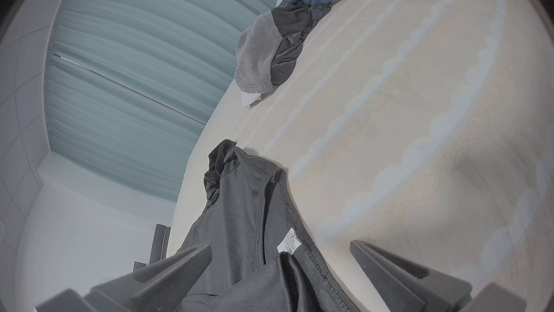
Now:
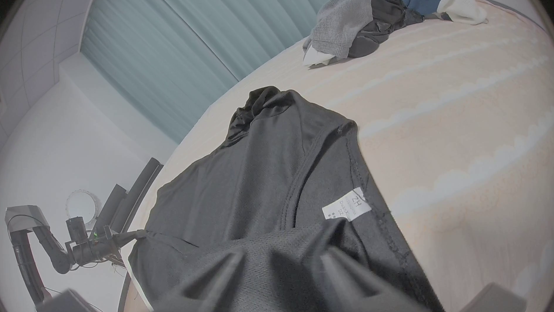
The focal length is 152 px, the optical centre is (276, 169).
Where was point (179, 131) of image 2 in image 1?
[171, 189]
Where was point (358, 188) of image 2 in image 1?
[291, 229]
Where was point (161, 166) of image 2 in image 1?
[167, 229]
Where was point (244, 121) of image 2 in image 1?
[214, 181]
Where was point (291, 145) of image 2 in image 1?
[249, 199]
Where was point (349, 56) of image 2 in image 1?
[274, 86]
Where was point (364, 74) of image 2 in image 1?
[287, 106]
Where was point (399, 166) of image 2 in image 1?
[317, 201]
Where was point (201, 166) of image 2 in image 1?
[199, 227]
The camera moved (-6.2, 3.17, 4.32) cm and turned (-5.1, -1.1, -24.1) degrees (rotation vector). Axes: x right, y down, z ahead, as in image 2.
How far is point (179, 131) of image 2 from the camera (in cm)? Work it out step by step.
In image 1: (171, 189)
Lens distortion: too large to triangulate
Depth ≈ 215.4 cm
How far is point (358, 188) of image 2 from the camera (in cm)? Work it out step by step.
In image 1: (291, 229)
Lens distortion: too large to triangulate
Depth ≈ 10.0 cm
